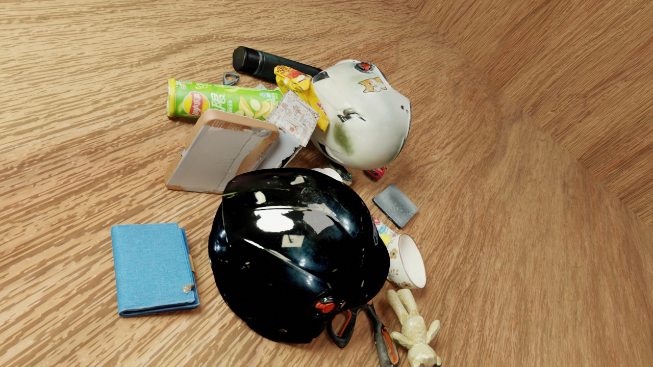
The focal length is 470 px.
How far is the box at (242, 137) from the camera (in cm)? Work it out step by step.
Edge pixels: (165, 178), (317, 112)
Physical size ≈ 28.9 cm
Apparent size = √((317 − 165)² + (178 − 112)²) = 166 px
Distance = focal length × physical size ÷ apparent size = 470 × 28.9 ÷ 166 = 81.8 cm
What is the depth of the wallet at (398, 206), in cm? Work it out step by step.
Edge pixels: (381, 191), (409, 220)
Physical size ≈ 9.8 cm
Apparent size = √((409 − 381)² + (220 − 191)²) = 40 px
Distance = focal length × physical size ÷ apparent size = 470 × 9.8 ÷ 40 = 115.2 cm
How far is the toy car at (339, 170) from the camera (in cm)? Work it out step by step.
Edge pixels: (327, 160), (352, 182)
Physical size ≈ 7.8 cm
Apparent size = √((352 − 327)² + (182 − 160)²) = 33 px
Distance = focal length × physical size ÷ apparent size = 470 × 7.8 ÷ 33 = 111.1 cm
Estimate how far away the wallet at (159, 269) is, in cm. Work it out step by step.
Edge pixels: (151, 223), (159, 312)
Physical size ≈ 12.3 cm
Apparent size = √((159 − 151)² + (312 − 223)²) = 89 px
Distance = focal length × physical size ÷ apparent size = 470 × 12.3 ÷ 89 = 65.0 cm
